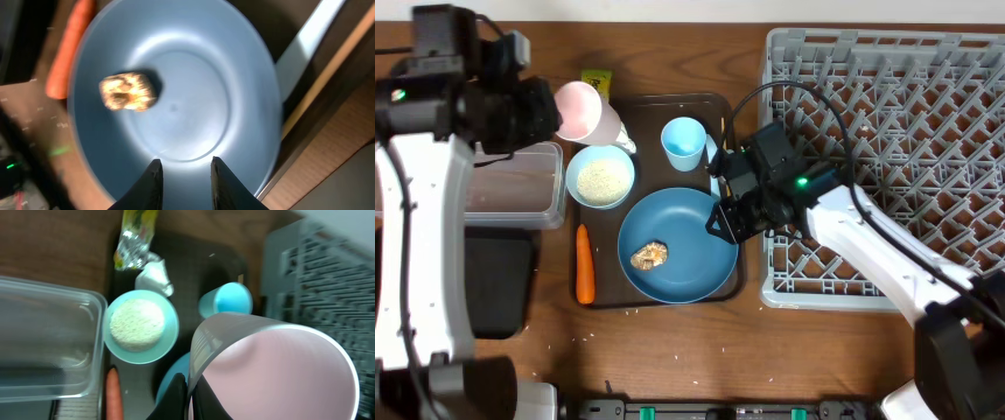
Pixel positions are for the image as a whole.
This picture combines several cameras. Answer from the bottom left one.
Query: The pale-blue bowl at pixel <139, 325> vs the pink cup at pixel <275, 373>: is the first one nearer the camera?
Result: no
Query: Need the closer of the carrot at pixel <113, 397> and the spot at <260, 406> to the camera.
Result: It's the spot at <260, 406>.
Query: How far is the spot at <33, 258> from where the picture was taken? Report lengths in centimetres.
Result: Close to 29.2 cm.
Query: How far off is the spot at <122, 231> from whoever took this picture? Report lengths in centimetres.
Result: About 31.9 cm from the camera.
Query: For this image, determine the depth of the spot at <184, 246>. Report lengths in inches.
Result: Roughly 15.5 in from the viewpoint.
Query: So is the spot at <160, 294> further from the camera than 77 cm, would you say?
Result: no
